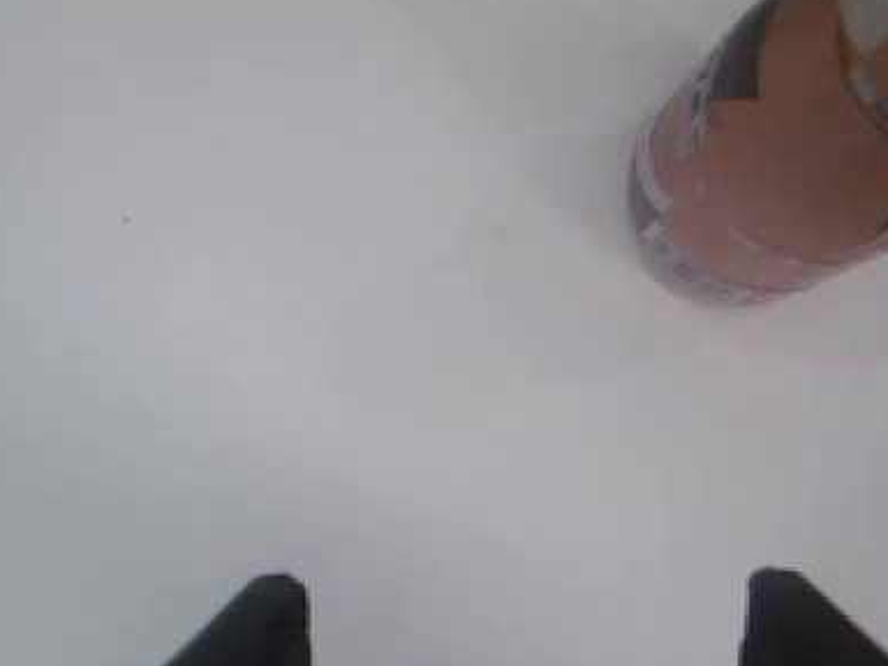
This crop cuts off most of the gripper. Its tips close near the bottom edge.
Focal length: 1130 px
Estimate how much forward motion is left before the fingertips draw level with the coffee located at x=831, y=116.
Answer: 0.094 m
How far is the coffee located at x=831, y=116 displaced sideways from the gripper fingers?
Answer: right: 0.052 m
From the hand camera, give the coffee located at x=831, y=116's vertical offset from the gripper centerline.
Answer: up: 0.041 m
